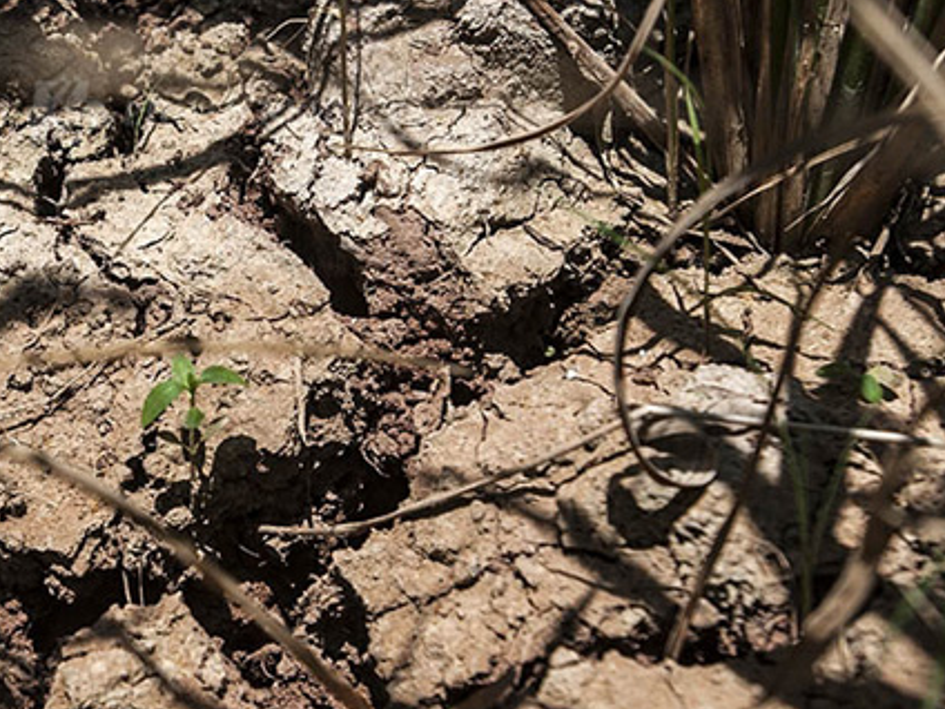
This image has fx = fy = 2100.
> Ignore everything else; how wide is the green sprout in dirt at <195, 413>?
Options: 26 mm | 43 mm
26 mm
